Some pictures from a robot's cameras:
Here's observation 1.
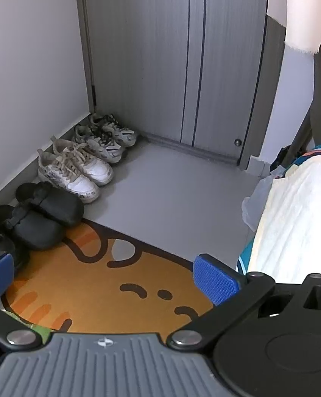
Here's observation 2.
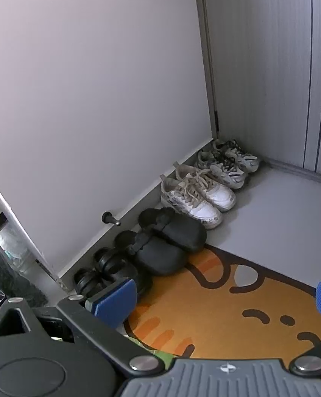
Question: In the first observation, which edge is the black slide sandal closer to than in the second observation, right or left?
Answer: Left.

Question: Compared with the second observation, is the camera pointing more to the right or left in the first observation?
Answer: Right.

